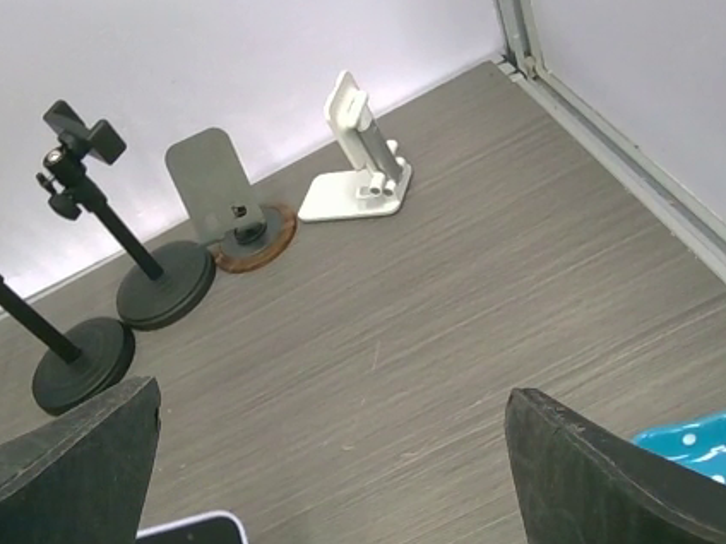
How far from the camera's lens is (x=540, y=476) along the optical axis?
12.3 centimetres

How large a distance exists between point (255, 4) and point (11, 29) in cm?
23.3

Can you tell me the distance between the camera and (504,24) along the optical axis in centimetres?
75.5

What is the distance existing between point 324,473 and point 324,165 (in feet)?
1.215

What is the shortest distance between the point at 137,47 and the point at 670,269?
21.00 inches

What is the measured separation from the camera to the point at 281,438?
500mm

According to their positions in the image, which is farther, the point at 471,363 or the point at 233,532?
the point at 471,363

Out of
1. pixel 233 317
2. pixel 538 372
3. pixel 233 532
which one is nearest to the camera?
pixel 233 532

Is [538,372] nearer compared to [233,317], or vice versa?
[538,372]

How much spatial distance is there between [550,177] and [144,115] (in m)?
0.426

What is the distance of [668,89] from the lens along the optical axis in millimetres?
526

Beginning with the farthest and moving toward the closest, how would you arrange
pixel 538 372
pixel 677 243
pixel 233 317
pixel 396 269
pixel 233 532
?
pixel 233 317, pixel 396 269, pixel 677 243, pixel 538 372, pixel 233 532

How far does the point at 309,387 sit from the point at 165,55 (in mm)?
386

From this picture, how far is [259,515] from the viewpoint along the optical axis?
0.460m

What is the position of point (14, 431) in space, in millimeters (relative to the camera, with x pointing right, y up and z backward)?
(-336, -154, -622)

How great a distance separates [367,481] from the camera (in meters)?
0.448

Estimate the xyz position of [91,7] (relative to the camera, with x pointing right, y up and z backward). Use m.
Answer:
(-0.257, 0.250, -0.643)

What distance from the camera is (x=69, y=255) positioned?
2.625 ft

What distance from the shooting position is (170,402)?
1.872ft

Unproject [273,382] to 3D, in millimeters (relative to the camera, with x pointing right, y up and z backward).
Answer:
(-74, -91, -542)

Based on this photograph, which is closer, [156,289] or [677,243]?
[677,243]

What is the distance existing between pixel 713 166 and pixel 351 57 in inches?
15.41

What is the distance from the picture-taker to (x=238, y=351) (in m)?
0.582
